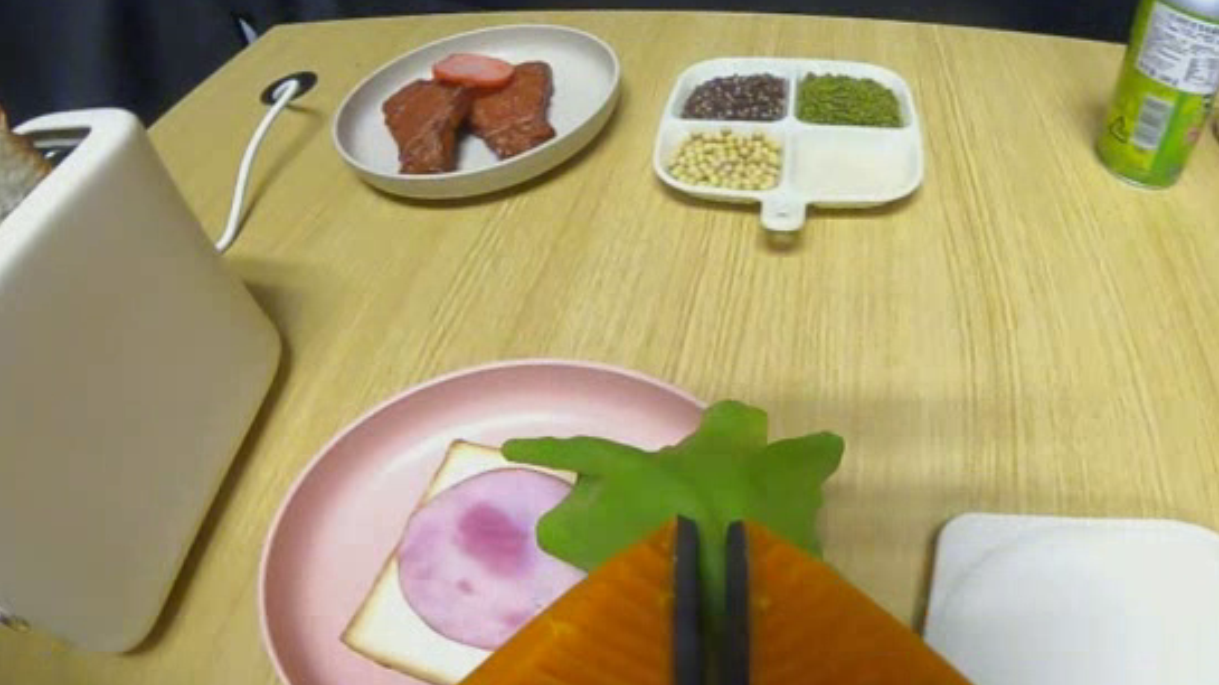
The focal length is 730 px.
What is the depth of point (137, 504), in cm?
19.1
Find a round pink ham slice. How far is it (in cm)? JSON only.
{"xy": [482, 580], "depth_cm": 18.8}
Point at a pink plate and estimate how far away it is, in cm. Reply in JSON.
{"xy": [502, 401], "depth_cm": 26.9}
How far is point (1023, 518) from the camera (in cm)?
22.8
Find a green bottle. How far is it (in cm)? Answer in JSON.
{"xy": [1188, 16], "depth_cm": 31.5}
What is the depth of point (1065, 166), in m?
0.421
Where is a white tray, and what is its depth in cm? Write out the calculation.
Location: (848, 162)
Edge pixels: (656, 141), (922, 149)
Size in pixels = sqrt((922 - 656)^2 + (149 - 141)^2) = 266 px
True size: about 15.6 cm
Depth = focal length * true size / size in pixels = 730 * 15.6 / 266 = 42.8 cm
